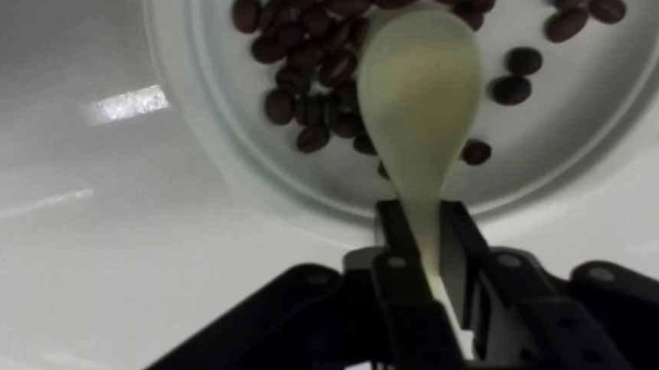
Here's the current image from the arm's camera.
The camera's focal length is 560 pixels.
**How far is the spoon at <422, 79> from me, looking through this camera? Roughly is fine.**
17 centimetres

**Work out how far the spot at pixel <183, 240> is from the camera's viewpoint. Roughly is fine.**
20 centimetres

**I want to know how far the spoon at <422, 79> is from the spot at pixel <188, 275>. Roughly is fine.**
11 centimetres

